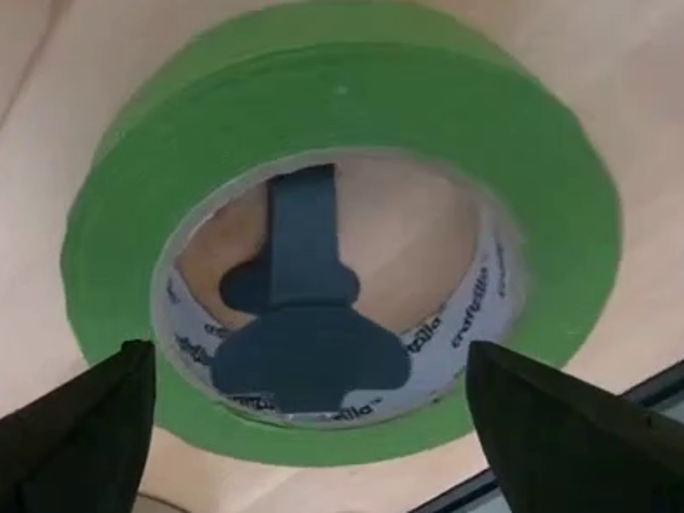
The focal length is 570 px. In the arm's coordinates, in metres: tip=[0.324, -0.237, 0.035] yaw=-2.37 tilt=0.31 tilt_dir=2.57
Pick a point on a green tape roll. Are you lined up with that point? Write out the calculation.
Green tape roll: at (336, 73)
Where the gripper would land: (318, 371)
Offset right in the picture ≈ 0.004 m
Offset up in the picture ≈ 0.051 m
Picture right, in the arm's axes = (cos(yaw), sin(yaw)) = (cos(-2.37), sin(-2.37)) = (-0.717, -0.697)
Picture up, in the arm's axes = (-sin(yaw), cos(yaw)) = (0.697, -0.717)
Move = offset right * picture right + offset up * picture up = 0.004 * (-0.717, -0.697) + 0.051 * (0.697, -0.717) = (0.033, -0.039) m
New position = tip + move = (0.324, -0.237) + (0.033, -0.039) = (0.357, -0.276) m
Distance to move = sqrt(0.033^2 + (-0.039)^2) = 0.051 m
Lined up (within 0.02 m)? 0.051 >= 0.02, so no
